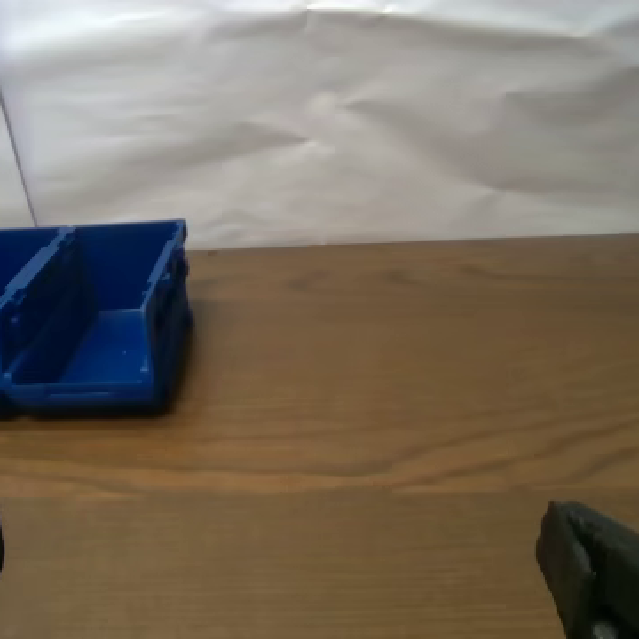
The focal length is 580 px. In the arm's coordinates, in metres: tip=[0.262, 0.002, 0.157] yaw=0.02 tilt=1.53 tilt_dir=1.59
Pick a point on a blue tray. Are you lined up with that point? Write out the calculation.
Blue tray: pixel (27, 320)
Going straight down, the gripper lands: below the image
Gap right in the image: about -0.175 m
Gap up in the image: about 0.257 m
Image right, in the arm's axes = (cos(yaw), sin(yaw)) = (cos(0.02), sin(0.02)) = (1.000, 0.020)
Image up, in the arm's axes = (-sin(yaw), cos(yaw)) = (-0.020, 1.000)
Move = gap right * image right + gap up * image up = -0.175 * (1.000, 0.020) + 0.257 * (-0.020, 1.000) = (-0.180, 0.254) m
Goal = tip + move = (0.262, 0.002) + (-0.180, 0.254) = (0.082, 0.256) m
Distance to move = sqrt((-0.180)^2 + 0.254^2) = 0.311 m
Lined up (within 0.02 m)? 0.311 >= 0.02, so no
